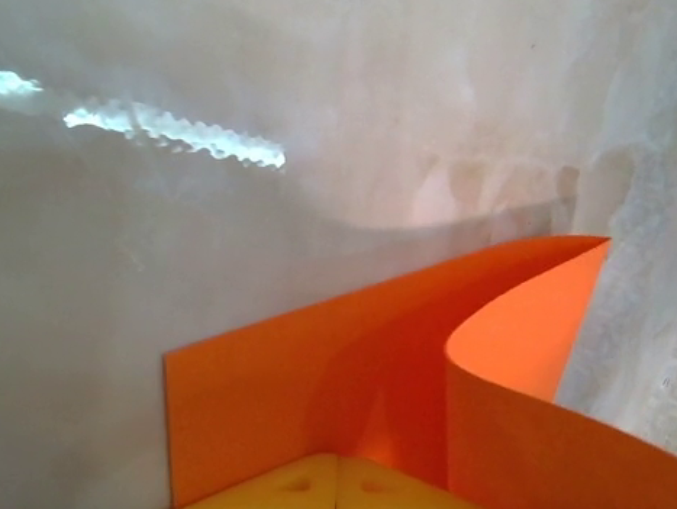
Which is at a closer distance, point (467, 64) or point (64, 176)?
point (64, 176)

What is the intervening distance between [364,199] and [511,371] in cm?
6.1

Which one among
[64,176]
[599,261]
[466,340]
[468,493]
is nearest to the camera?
[64,176]

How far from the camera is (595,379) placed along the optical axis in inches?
6.97

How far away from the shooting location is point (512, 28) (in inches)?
3.51

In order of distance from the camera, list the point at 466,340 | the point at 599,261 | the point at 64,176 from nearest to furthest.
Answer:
1. the point at 64,176
2. the point at 466,340
3. the point at 599,261

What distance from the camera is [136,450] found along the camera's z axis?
0.07 metres

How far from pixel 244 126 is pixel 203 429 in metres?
0.04

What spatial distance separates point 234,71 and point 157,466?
47 millimetres

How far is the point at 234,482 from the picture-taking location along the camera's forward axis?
7.8 centimetres

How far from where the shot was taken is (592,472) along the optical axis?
62mm

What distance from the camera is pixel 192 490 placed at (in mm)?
73

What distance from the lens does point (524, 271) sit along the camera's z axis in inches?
4.39

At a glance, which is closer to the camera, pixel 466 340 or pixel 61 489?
pixel 61 489

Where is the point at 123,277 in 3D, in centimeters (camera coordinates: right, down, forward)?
(-2.2, 0.2, 5.8)

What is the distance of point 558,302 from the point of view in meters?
0.12

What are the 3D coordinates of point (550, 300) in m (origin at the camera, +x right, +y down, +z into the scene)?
(0.044, 0.010, 0.118)

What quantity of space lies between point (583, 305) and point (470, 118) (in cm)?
6.4

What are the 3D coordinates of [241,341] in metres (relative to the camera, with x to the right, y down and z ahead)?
(-0.012, 0.011, 0.071)

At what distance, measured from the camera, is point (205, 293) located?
6.6cm

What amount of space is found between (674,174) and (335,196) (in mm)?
131

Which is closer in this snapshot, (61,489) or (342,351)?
(61,489)
